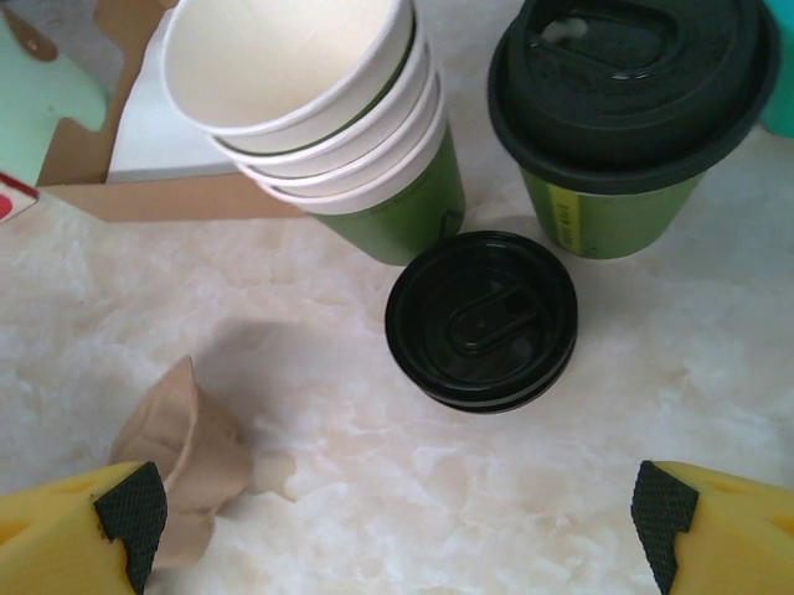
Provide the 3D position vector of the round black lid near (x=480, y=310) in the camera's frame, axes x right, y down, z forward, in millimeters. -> [42, 4, 245]
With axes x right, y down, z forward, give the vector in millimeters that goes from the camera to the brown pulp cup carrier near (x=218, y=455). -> [-86, 74, 235]
